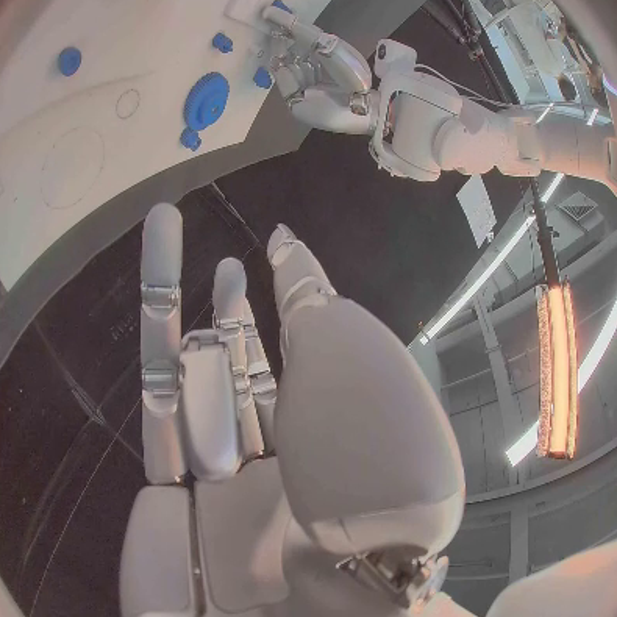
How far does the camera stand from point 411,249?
104.2 centimetres

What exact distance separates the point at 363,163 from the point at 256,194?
52.7 cm

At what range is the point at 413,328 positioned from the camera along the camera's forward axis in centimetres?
117.7

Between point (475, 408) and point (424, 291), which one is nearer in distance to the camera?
point (424, 291)

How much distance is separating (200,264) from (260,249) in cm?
34.5

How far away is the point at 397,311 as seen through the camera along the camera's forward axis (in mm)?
1143

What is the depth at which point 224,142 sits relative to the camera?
302 millimetres

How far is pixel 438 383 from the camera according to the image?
2.67 metres

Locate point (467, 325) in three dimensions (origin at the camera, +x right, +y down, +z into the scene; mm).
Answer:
(2471, 170, 2729)

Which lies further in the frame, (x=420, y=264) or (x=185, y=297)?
(x=420, y=264)

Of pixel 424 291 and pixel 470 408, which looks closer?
pixel 424 291

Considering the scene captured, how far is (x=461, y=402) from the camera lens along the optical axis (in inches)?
95.86

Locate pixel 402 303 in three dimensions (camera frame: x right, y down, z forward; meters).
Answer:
(0.530, -0.027, 1.129)

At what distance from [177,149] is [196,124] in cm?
4.1

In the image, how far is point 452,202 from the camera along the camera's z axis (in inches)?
37.30

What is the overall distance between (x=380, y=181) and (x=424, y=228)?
31.0 centimetres

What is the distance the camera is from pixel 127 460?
0.42 m

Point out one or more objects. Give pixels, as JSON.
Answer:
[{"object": "board", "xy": [30, 127]}]
